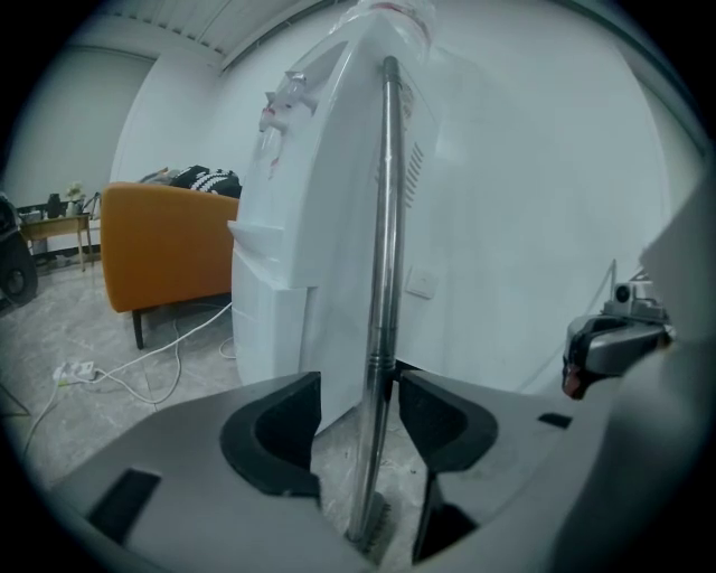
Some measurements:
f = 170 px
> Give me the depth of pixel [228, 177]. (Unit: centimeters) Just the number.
64.7
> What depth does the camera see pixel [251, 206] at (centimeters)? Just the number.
29.9
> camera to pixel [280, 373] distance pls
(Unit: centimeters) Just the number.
19.3
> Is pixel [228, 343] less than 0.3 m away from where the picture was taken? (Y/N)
N.
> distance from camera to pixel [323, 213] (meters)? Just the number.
0.168
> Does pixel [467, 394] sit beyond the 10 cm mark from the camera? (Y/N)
N.
